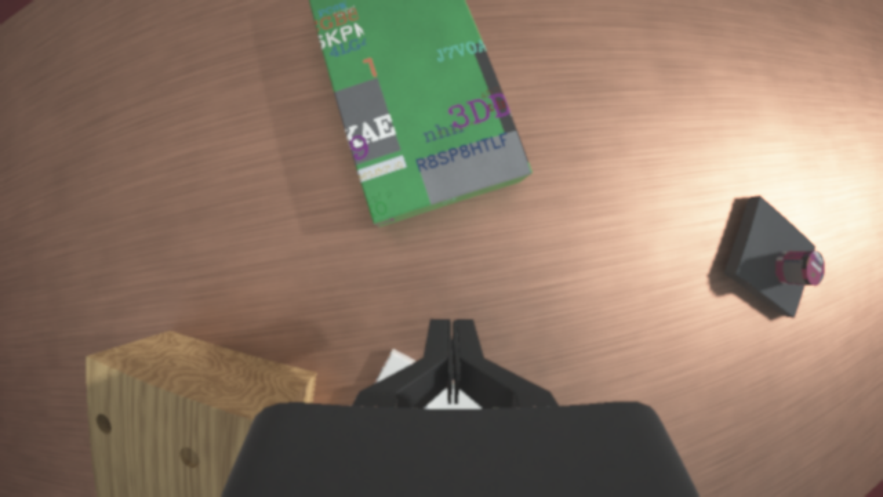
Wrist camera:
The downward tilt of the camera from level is 87°.
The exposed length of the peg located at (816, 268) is 28 millimeters.
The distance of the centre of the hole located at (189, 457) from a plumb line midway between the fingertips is 116 millimeters.
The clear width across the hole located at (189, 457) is 9 millimeters.
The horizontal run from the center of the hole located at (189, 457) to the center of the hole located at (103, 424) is 47 millimeters.
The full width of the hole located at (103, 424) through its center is 10 millimeters.
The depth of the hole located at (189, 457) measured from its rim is 3 millimeters.
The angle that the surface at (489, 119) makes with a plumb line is 90°.
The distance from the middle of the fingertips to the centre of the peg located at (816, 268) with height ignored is 221 millimeters.
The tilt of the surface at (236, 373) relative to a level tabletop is 90°.
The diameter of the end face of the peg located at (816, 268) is 21 millimeters.
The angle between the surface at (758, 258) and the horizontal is 0°.
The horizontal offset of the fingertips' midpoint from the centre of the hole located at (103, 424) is 157 millimeters.
